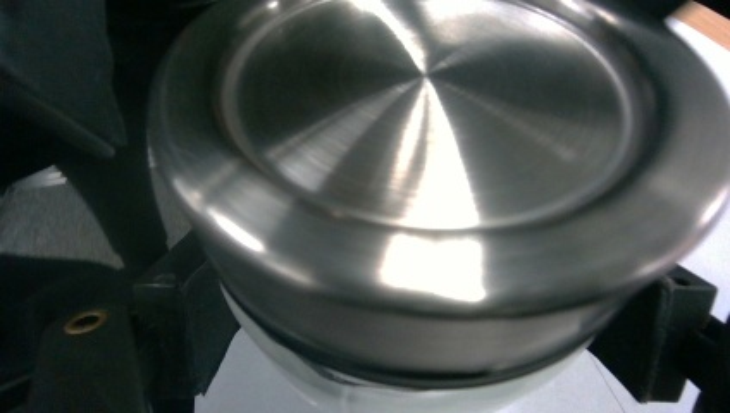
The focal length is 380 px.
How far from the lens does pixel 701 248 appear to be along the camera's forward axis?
23.3 cm

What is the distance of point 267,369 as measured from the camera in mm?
193
